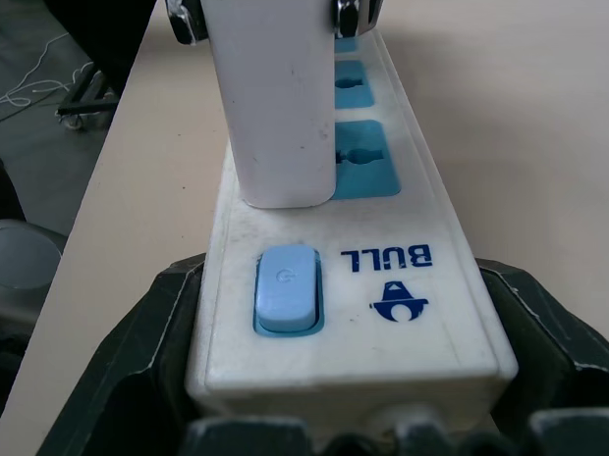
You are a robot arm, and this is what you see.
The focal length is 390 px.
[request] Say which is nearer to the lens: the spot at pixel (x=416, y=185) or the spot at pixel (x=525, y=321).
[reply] the spot at pixel (x=525, y=321)
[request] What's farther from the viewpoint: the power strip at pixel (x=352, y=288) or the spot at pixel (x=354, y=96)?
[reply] the spot at pixel (x=354, y=96)
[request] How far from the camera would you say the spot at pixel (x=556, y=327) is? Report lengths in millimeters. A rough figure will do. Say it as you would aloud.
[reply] sixty-three millimetres
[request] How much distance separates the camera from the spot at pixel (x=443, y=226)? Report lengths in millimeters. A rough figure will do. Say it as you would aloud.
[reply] seventy-nine millimetres
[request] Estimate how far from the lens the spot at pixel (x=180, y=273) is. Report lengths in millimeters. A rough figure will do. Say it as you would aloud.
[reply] seventy-six millimetres
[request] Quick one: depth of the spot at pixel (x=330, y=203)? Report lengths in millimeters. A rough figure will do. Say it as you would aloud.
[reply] eighty-six millimetres
